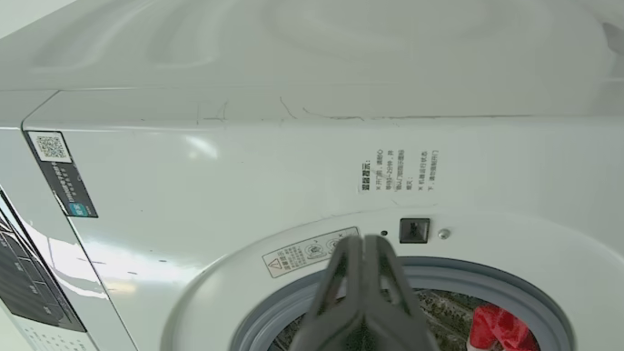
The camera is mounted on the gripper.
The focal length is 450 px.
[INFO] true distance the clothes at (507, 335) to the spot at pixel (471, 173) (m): 0.286
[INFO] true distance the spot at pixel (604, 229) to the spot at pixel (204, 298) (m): 0.319
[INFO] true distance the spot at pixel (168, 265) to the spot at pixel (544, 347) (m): 0.348
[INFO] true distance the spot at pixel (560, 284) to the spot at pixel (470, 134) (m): 0.185
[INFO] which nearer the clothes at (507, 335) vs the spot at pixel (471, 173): spot at pixel (471, 173)
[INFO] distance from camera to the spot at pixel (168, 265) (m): 0.344
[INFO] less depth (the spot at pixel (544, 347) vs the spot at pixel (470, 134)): spot at pixel (470, 134)
